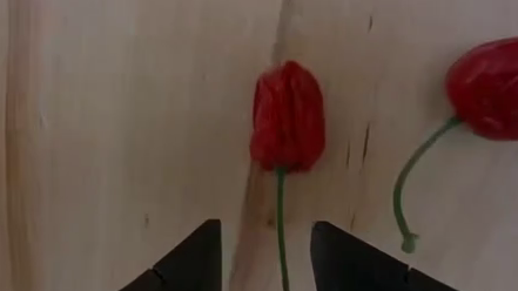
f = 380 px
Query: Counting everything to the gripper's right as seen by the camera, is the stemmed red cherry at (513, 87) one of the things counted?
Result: yes
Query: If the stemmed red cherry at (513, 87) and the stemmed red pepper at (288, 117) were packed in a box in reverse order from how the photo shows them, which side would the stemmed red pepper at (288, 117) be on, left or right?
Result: right
